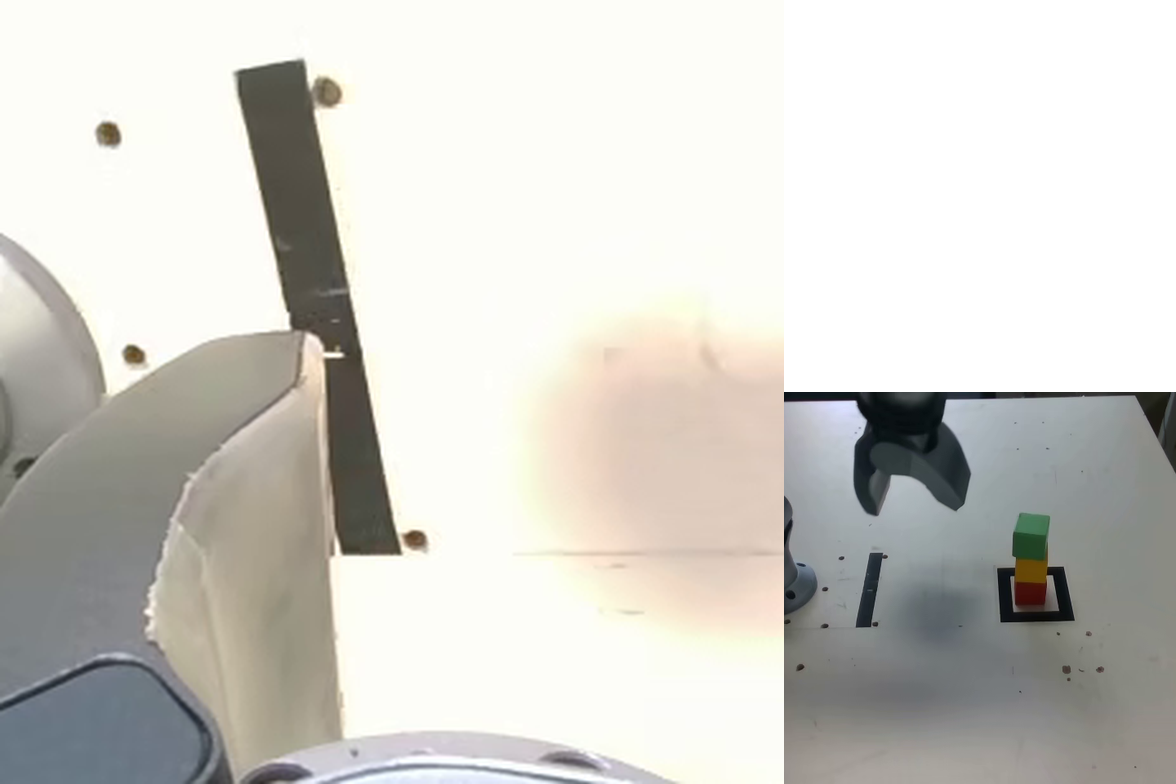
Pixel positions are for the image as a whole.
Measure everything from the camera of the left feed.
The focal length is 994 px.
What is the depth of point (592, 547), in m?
0.29
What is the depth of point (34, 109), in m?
0.28
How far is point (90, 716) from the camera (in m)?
0.07
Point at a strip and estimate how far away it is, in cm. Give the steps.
Position in the image: (321, 285)
Opposite edges: (270, 65), (377, 554)
Apparent span = √((377 - 270)² + (554 - 65)²) = 501 px
Physical span ≈ 14.9 cm
Depth = focal length × physical span / apparent span = 994 × 14.9 / 501 = 29.6 cm
